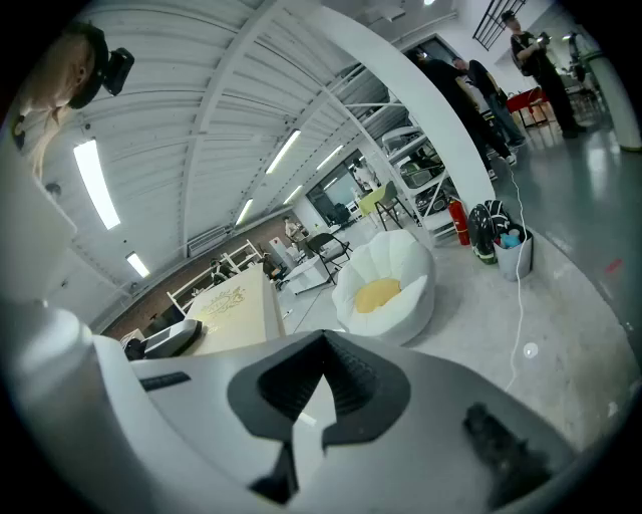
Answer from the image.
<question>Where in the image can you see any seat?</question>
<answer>x=386, y=292</answer>
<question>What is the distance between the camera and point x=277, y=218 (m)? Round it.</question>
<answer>6.2</answer>
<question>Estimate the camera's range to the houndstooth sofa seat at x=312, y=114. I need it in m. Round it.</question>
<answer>Not in view</answer>
